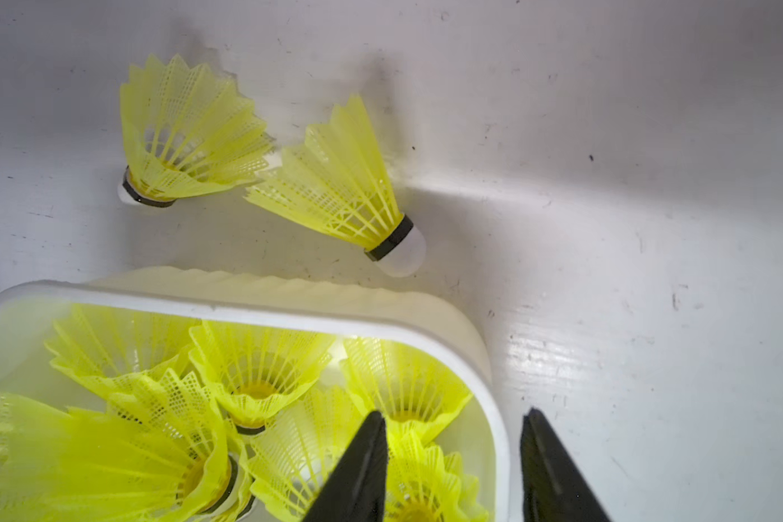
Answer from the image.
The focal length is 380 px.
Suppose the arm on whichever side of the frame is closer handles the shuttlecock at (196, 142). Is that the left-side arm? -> Yes
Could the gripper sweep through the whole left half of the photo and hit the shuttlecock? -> Yes
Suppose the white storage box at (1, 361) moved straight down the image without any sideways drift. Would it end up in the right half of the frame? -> No
